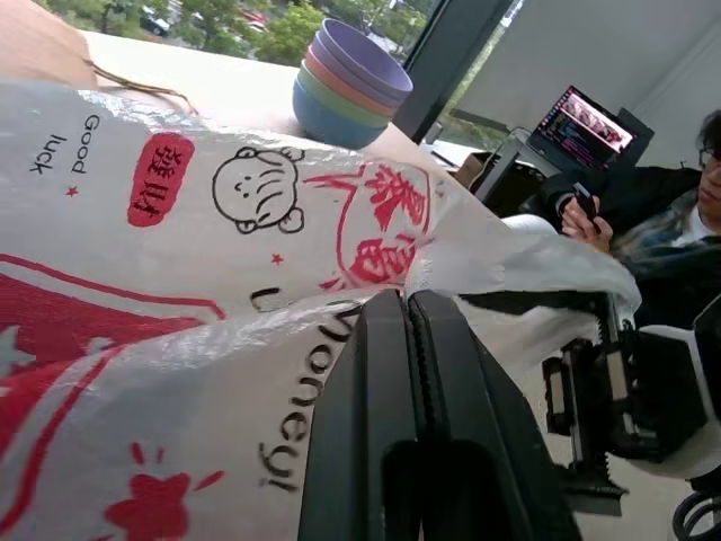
how far past pixel (x=255, y=246) is the person at (x=676, y=224), depth-wise
839 mm
How much farther off is pixel (x=407, y=168) than pixel (x=521, y=399)?
91 mm
Estimate how far from the lens pixel (x=679, y=251) is.
960 mm
Please give distance of pixel (x=301, y=188) from pixel (x=521, y=399).
106 mm
Which is closer to where the photo was taken from, pixel (x=67, y=404) or pixel (x=301, y=188)?
pixel (x=67, y=404)
depth from camera for pixel (x=606, y=331)
191 mm
What is the Euclidean distance between pixel (x=606, y=331) and the person at (x=676, y=224)?
1007 mm
How far apart, point to point, are pixel (x=407, y=168) and pixel (x=255, y=246)?
60 mm
